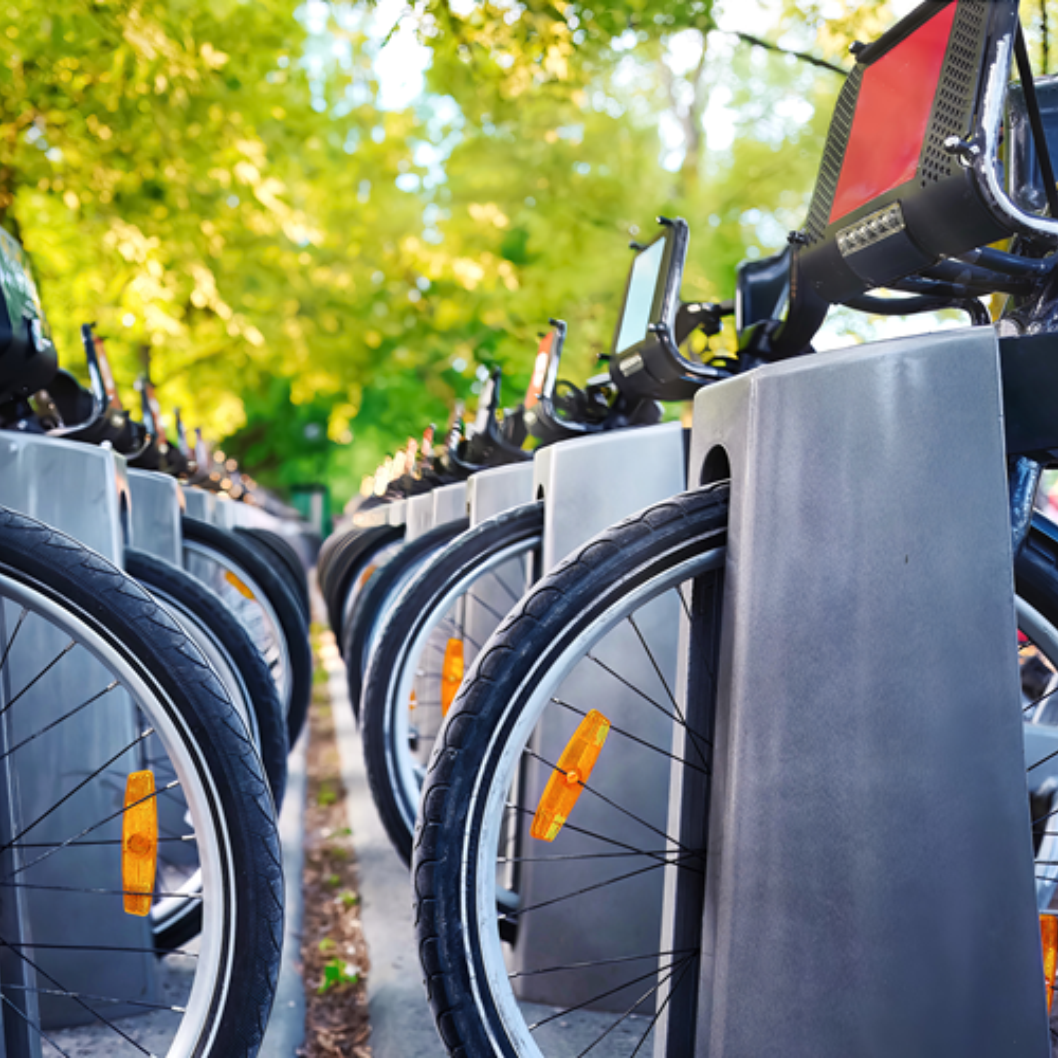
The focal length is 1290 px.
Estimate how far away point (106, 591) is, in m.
1.095
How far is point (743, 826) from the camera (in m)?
1.039
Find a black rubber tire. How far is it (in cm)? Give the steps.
Position in the image: (403, 640)
Endpoints: (377, 813), (504, 513)
Apparent span = √((504 - 377)² + (813 - 513)²) = 326 px
Real span ≈ 44.4 cm
Distance = focal length · real span / apparent span = 1290 · 44.4 / 326 = 175.7 cm
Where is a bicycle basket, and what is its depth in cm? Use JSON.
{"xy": [3, 316], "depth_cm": 172.3}
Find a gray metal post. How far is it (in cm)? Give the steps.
Position in the image: (77, 748)
Endpoints: (51, 439), (89, 1023)
Apparent span = √((89 - 51)² + (1023 - 439)²) = 585 px
Real span ≈ 68.4 cm
Distance = focal length · real span / apparent span = 1290 · 68.4 / 585 = 150.8 cm
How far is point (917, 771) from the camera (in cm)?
101.6
